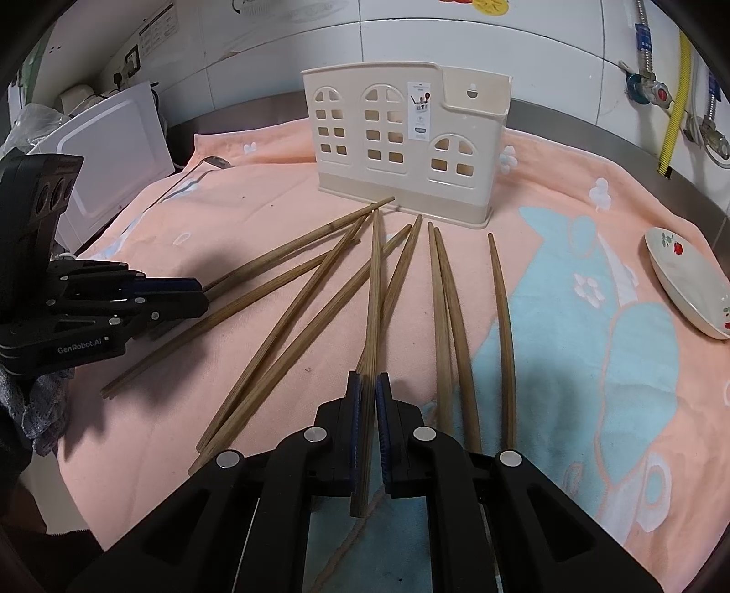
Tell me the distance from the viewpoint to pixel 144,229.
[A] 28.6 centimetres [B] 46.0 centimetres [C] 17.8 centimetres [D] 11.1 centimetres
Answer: [A] 28.6 centimetres
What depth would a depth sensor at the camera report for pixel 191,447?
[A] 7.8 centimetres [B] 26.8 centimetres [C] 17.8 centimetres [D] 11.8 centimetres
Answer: [D] 11.8 centimetres
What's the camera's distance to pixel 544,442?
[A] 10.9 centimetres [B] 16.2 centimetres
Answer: [A] 10.9 centimetres
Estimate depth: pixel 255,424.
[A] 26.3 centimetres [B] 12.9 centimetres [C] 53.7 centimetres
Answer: [B] 12.9 centimetres
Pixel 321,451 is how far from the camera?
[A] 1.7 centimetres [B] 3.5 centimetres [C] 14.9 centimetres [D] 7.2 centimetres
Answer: [D] 7.2 centimetres
